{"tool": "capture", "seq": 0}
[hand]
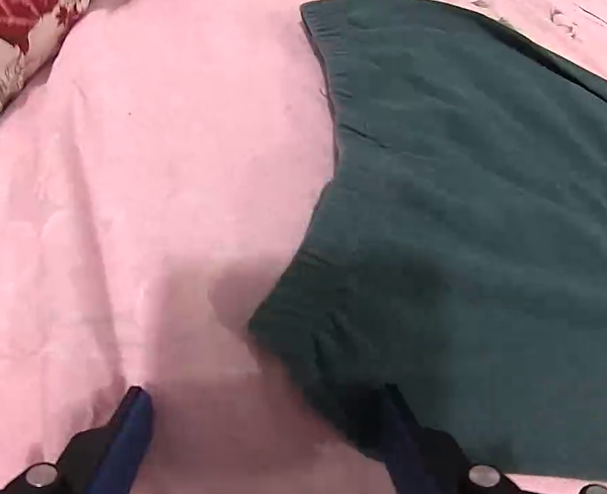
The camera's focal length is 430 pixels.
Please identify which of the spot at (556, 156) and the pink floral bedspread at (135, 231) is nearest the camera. The pink floral bedspread at (135, 231).
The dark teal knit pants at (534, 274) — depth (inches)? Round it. Roughly 6 inches.
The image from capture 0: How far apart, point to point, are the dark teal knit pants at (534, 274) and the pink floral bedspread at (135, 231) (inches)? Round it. Roughly 6 inches.
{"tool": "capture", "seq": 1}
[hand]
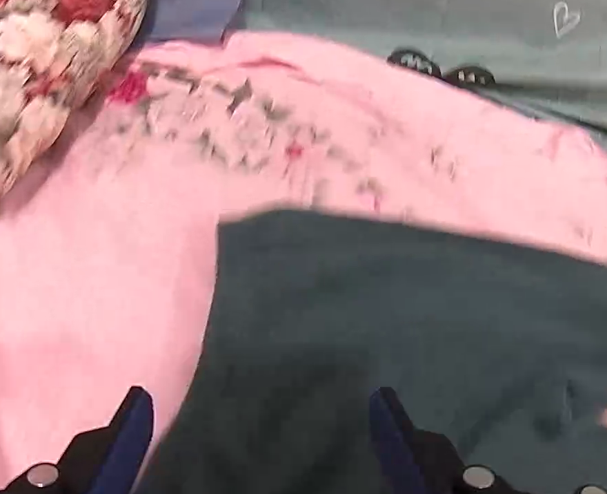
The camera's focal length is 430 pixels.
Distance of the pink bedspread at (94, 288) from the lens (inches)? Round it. Roughly 10 inches.
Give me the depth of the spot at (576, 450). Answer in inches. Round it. Roughly 8 inches.
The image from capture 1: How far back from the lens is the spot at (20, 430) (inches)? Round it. Roughly 7 inches.
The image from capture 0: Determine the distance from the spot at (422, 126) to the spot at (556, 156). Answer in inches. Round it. Roughly 3 inches.
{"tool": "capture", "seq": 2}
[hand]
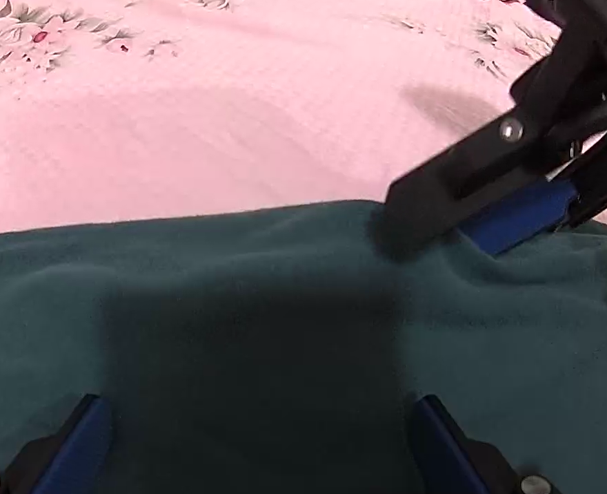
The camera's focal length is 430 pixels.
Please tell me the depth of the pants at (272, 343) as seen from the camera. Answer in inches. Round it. Roughly 5 inches.
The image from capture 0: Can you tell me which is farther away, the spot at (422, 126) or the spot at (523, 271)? The spot at (422, 126).
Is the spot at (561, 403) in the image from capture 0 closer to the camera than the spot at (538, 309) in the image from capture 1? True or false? True.
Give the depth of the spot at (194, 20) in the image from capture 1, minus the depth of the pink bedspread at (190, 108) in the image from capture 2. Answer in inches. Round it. 9 inches.
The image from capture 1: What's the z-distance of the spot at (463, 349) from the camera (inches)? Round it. Roughly 10 inches.
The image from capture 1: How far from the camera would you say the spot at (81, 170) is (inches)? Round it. Roughly 13 inches.
